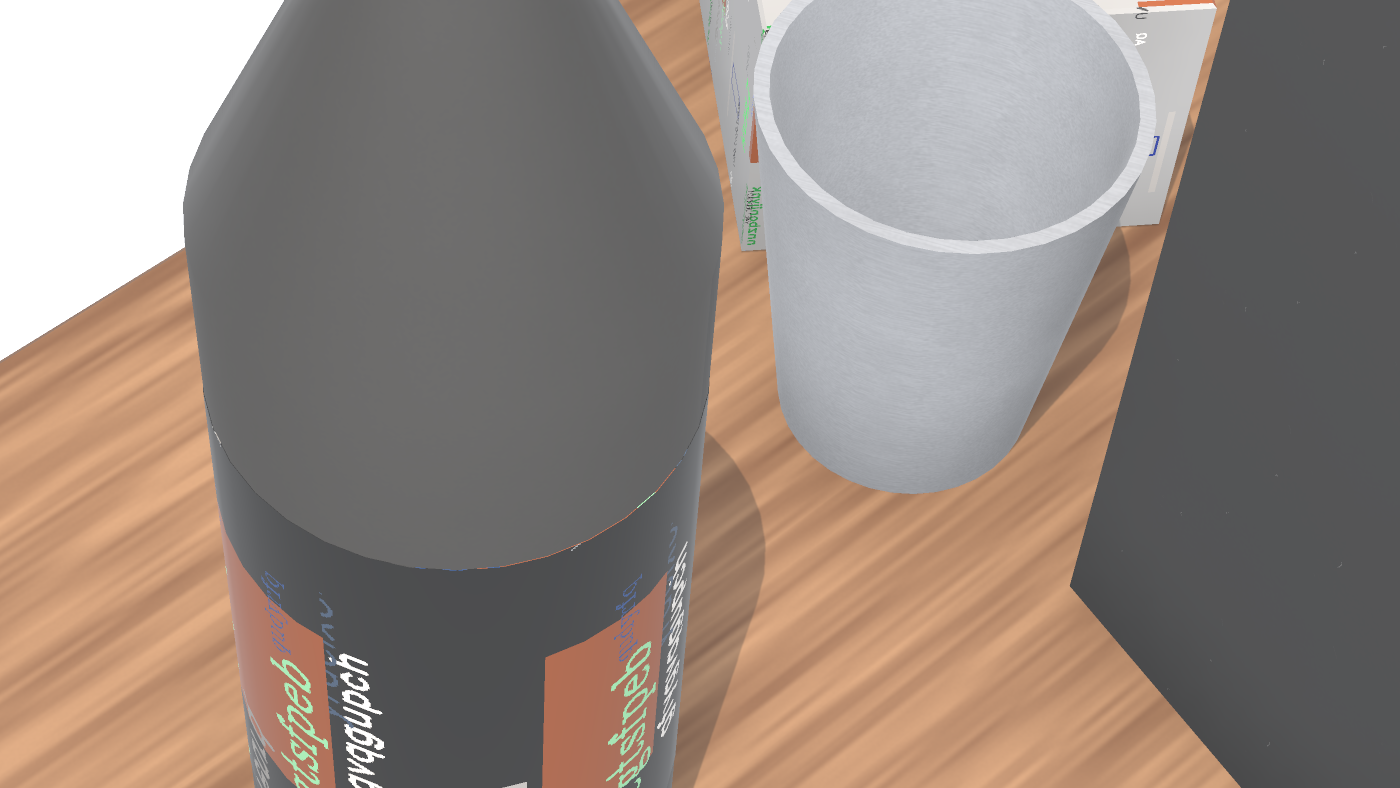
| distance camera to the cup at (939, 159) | 64 centimetres. |
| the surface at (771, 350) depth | 66 centimetres. |
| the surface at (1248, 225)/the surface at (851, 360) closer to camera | The surface at (1248, 225). |
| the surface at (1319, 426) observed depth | 53 centimetres. |
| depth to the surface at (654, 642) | 50 centimetres. |
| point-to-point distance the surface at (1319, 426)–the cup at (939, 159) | 14 centimetres. |
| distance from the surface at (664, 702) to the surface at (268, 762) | 7 centimetres. |
